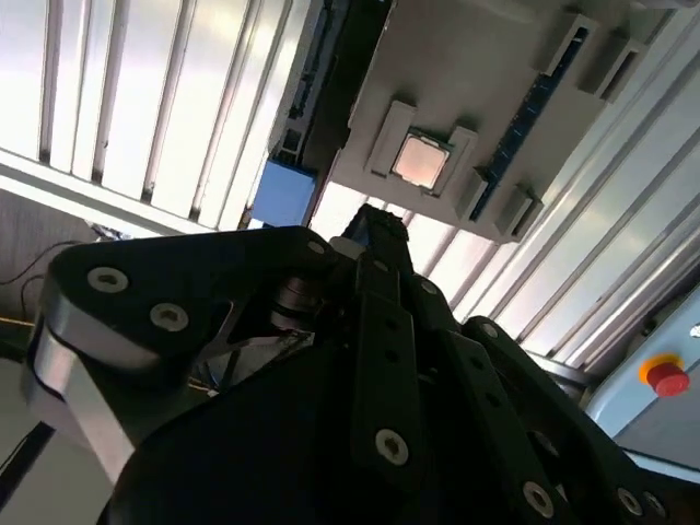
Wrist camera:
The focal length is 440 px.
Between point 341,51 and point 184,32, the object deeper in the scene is point 184,32.
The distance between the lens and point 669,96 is 0.299 meters.
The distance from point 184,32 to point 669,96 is 0.337 meters.
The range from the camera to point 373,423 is 0.067 meters.
